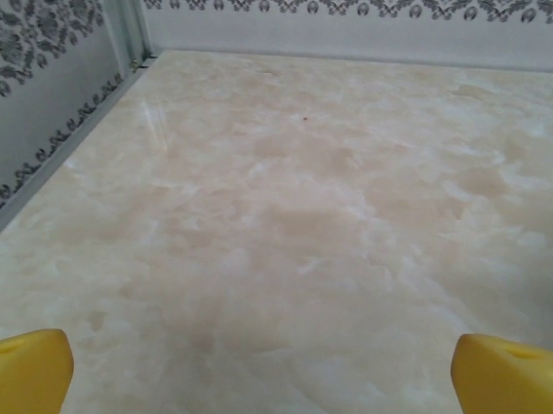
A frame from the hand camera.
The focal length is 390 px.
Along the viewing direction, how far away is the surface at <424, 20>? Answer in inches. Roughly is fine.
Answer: 18 inches
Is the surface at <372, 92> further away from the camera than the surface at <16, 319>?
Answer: Yes
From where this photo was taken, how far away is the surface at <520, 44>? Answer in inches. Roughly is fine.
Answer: 18 inches
